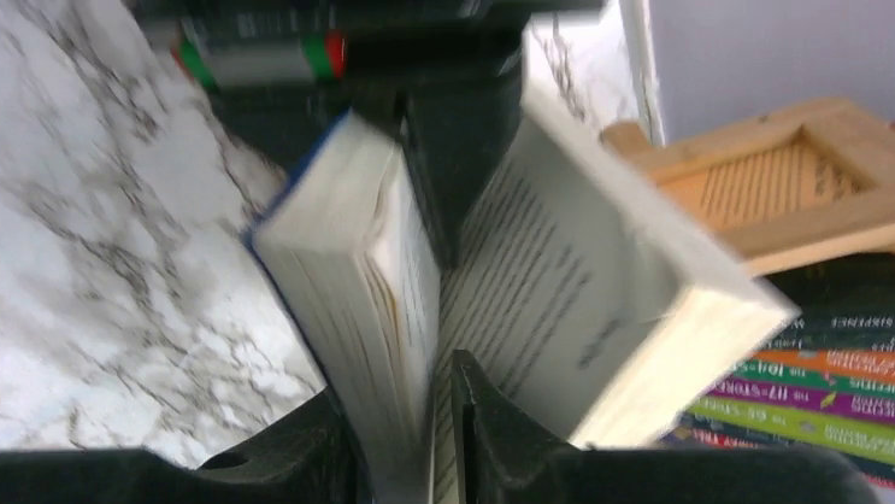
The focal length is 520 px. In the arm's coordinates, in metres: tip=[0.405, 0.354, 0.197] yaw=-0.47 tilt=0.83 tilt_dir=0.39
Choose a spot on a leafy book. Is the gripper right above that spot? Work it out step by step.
Leafy book: pixel (602, 306)
Going straight down, the gripper lands at: (234, 254)
Error right in the image ≈ 0.010 m
Error up in the image ≈ 0.026 m, ignoring height (the point only appears below the landing spot because of the viewpoint)
Image right, in the arm's axes = (cos(yaw), sin(yaw)) = (cos(-0.47), sin(-0.47)) = (0.892, -0.453)
Image up, in the arm's axes = (-sin(yaw), cos(yaw)) = (0.453, 0.892)
Move = error right × image right + error up × image up = 0.010 × (0.892, -0.453) + 0.026 × (0.453, 0.892) = (0.021, 0.019) m
Target = tip + move = (0.405, 0.354) + (0.021, 0.019) = (0.426, 0.373) m
Length of the move = √(0.021² + 0.019²) = 0.028 m
Lined up (within 0.02 m)? 0.028 ≥ 0.02, so no
